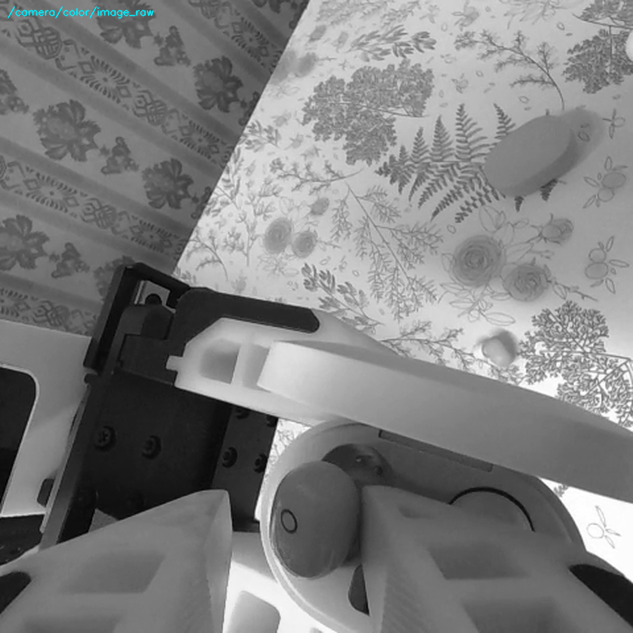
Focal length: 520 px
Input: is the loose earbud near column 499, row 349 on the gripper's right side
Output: Yes.
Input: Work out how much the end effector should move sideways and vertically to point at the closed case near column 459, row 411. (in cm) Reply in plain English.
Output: Pointing the fingers straight at the closed case near column 459, row 411 calls for a shift of 1.9 cm right and 3.6 cm up.
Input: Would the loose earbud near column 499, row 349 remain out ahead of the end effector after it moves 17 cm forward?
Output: Yes.
